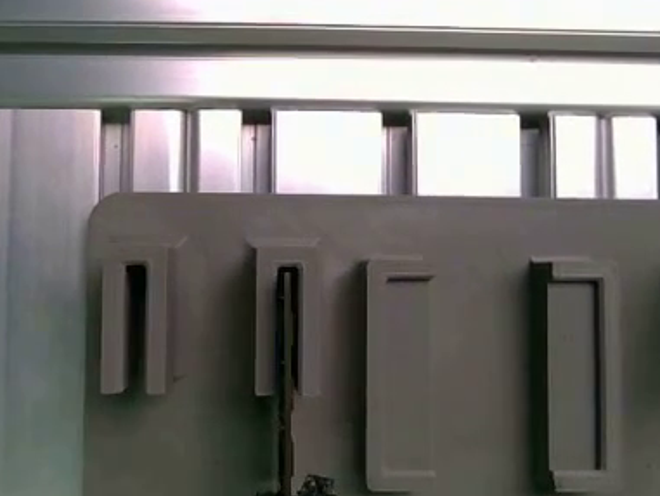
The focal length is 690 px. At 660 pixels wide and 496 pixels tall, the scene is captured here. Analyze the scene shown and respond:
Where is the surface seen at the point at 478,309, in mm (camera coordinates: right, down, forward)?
(39, 16, 192)

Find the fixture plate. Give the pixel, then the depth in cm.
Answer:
[175, 481], 18.0 cm

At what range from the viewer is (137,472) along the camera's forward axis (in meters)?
0.179

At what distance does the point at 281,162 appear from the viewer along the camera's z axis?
0.191 metres

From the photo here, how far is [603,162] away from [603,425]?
7.3cm

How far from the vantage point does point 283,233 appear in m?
0.185

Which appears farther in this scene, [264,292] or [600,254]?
[600,254]

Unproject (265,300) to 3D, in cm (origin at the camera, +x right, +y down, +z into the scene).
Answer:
(-1.7, 1.3, 17.6)

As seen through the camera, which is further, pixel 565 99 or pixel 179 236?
pixel 565 99

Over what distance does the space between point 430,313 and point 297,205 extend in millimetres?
45

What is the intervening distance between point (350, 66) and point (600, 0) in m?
0.075

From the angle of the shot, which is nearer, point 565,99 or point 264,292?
point 264,292

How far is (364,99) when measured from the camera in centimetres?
19.5

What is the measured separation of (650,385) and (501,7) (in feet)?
0.368

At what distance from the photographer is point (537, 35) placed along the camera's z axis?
0.203 meters

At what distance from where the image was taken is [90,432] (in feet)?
0.582

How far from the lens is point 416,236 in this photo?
190mm

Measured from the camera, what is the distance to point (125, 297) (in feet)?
0.517
